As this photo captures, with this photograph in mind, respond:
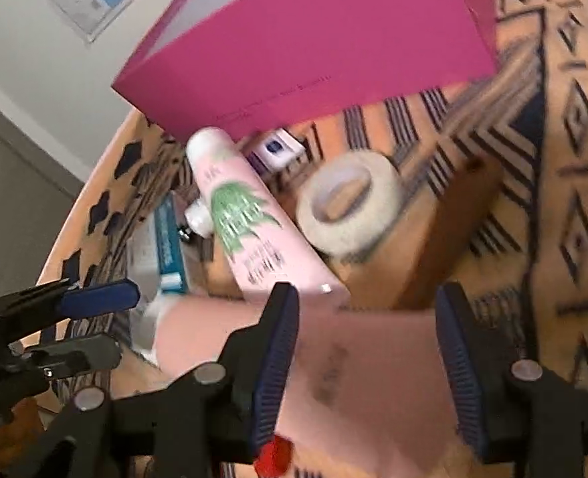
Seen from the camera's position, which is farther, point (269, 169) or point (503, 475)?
point (269, 169)

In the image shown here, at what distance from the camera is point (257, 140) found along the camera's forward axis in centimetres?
31.6

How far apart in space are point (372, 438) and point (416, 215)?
0.11 m

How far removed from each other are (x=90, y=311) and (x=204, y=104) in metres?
0.17

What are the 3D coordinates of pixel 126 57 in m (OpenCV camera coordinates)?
(-0.363, -0.357, 0.747)

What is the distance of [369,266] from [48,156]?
5.049ft

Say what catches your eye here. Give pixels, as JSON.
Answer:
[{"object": "tape roll", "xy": [349, 206]}, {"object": "white cap", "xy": [199, 218]}]

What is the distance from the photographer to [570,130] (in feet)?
0.49

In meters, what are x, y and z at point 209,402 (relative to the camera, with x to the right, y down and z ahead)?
(-0.018, 0.033, 0.078)

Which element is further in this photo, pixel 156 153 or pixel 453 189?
pixel 156 153

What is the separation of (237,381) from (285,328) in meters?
0.03

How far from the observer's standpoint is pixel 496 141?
0.572 ft

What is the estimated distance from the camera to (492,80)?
194mm

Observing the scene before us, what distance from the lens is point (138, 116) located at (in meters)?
0.58

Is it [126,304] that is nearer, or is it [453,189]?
[453,189]

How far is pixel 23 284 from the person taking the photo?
48.86 inches

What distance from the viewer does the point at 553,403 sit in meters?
0.06

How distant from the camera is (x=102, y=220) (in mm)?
460
